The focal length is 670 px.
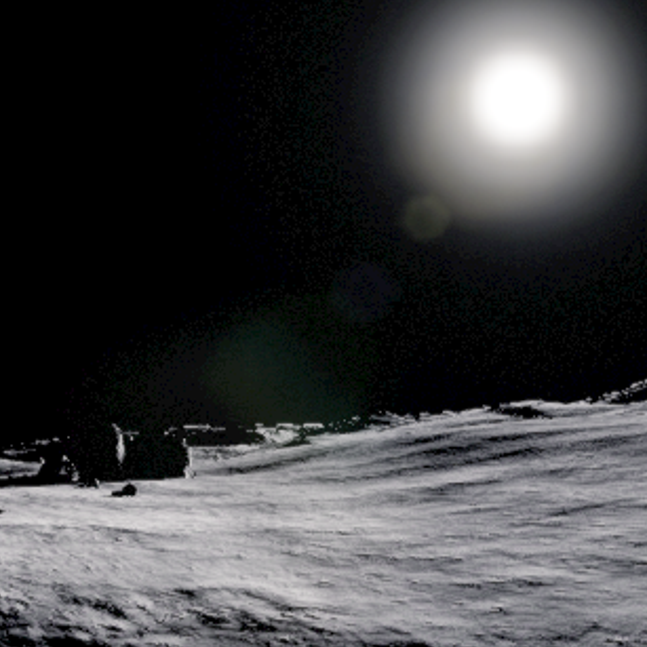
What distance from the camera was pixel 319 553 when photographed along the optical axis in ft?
123

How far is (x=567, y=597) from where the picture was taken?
26233 millimetres

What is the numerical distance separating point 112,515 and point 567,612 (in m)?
37.7

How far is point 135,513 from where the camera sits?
5609 cm

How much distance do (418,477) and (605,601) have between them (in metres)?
53.9

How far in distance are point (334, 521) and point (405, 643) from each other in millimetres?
26822

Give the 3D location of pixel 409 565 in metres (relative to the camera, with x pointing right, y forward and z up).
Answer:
(4.46, 33.63, -11.58)

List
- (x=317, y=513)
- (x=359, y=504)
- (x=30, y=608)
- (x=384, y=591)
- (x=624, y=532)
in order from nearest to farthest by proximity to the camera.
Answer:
(x=30, y=608) < (x=384, y=591) < (x=624, y=532) < (x=317, y=513) < (x=359, y=504)

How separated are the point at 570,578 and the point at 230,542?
19867mm

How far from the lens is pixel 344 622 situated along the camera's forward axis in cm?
2616

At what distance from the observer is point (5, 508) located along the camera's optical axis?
179 ft

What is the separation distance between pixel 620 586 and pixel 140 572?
67.9 ft

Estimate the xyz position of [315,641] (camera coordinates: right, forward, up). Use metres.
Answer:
(-0.04, 24.46, -10.75)

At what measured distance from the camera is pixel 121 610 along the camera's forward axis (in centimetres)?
2780

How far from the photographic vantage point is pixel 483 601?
27.0m

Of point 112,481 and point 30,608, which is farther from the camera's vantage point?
point 112,481

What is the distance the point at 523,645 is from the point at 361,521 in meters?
27.6

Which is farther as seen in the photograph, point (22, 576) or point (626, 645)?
point (22, 576)

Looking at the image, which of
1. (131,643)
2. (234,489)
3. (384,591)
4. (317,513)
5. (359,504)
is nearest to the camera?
(131,643)

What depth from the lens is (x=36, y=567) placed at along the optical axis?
106 ft

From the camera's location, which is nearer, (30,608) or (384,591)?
(30,608)

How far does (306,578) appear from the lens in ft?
106

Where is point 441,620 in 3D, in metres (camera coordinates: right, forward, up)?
(4.51, 25.42, -10.71)
